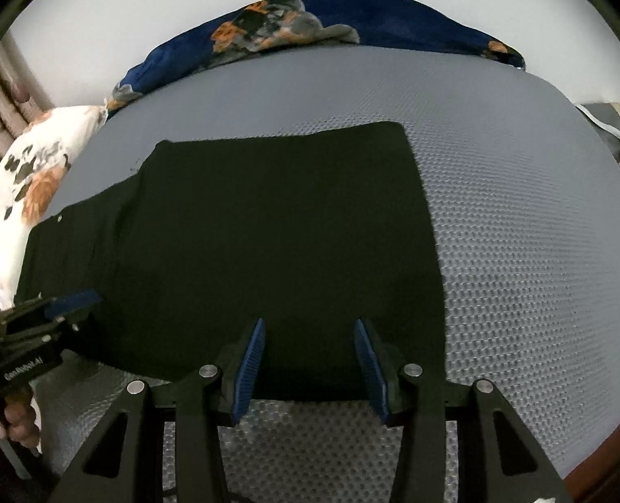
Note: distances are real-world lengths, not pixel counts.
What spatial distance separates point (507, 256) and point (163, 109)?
53.3 centimetres

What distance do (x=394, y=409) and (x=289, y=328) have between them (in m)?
0.084

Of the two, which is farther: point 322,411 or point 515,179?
point 515,179

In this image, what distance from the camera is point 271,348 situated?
135mm

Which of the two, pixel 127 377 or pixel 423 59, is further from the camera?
pixel 423 59

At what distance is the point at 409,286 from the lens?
13.8cm

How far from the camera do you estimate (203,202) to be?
0.194m

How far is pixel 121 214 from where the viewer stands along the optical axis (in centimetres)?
21.2

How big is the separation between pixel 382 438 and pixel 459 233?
0.140m

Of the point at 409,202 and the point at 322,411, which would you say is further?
the point at 409,202

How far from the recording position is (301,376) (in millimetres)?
126

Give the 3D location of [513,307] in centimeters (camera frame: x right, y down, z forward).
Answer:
(13.4, 3.5, 12.3)

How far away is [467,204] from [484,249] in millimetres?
40

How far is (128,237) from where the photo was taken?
7.91 inches

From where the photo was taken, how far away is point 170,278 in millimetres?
168

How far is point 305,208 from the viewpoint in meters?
0.174

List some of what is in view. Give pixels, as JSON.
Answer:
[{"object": "white floral pillow", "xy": [32, 177]}]

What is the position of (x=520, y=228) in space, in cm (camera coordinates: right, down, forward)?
(16.3, -1.9, 14.5)
